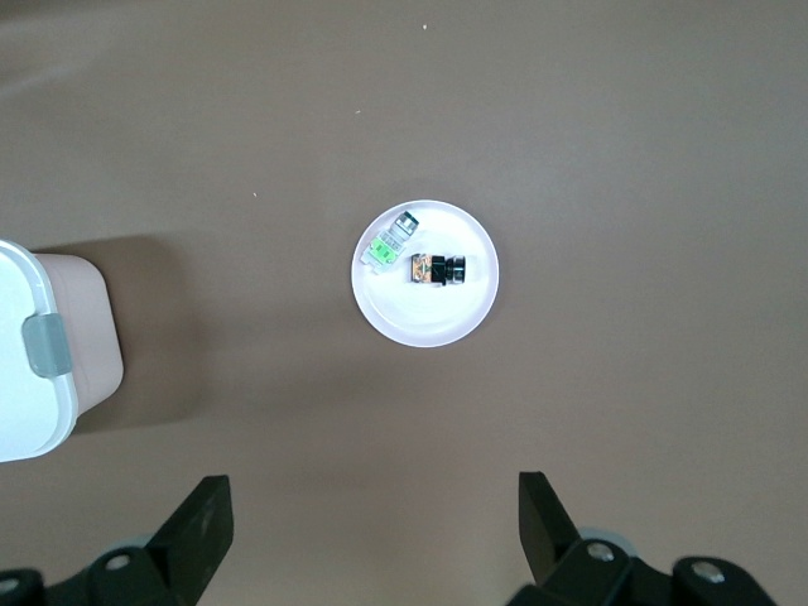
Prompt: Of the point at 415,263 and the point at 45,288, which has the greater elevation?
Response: point at 45,288

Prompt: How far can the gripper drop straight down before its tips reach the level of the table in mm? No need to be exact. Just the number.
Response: 472

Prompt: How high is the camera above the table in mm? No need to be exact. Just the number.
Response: 626

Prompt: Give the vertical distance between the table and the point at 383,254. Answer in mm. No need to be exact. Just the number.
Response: 27

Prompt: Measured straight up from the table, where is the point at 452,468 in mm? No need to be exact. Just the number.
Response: 0

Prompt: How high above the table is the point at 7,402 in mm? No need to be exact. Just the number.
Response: 154

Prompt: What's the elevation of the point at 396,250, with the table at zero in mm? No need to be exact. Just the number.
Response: 25

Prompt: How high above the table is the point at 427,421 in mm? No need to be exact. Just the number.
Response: 0

